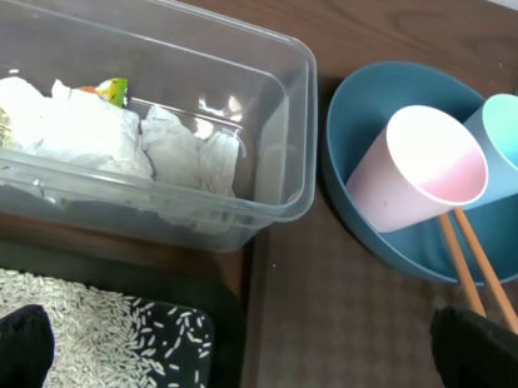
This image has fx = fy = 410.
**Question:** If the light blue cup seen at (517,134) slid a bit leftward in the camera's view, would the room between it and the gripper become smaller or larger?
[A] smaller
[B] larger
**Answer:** A

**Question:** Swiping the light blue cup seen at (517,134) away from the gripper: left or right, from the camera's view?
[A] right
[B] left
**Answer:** A

